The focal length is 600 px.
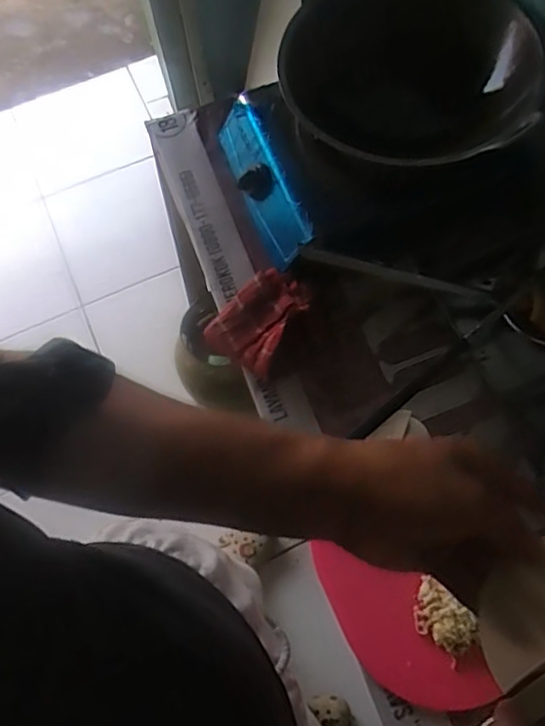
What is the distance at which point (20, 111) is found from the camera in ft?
6.560

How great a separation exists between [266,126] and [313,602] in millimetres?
1001

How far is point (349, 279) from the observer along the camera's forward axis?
803mm

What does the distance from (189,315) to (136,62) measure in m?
1.105

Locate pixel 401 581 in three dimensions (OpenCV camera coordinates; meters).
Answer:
(0.149, 0.253, 0.710)

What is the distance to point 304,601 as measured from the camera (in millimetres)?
1343

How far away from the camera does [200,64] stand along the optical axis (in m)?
1.717

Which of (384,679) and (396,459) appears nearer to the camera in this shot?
(396,459)

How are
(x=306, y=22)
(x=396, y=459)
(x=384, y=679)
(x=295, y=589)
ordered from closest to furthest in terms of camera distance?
(x=396, y=459) < (x=384, y=679) < (x=306, y=22) < (x=295, y=589)

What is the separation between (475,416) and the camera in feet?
2.546

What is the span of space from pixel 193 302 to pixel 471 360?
666 millimetres

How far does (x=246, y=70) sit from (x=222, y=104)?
85.9 centimetres

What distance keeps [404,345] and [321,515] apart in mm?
539

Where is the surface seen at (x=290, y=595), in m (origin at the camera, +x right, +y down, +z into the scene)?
(0.040, 0.515, 1.352)

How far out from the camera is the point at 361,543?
32.1 centimetres

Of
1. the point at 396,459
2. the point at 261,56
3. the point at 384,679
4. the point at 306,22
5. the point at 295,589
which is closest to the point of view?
the point at 396,459

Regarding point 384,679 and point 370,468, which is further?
point 384,679

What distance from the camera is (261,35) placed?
158.9 cm

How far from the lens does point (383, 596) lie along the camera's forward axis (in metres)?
0.710

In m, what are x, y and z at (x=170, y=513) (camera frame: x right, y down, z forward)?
(-0.061, 0.089, 0.358)

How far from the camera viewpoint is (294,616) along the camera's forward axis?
133.7 centimetres

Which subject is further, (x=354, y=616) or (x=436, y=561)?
(x=354, y=616)

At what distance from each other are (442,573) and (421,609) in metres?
0.410
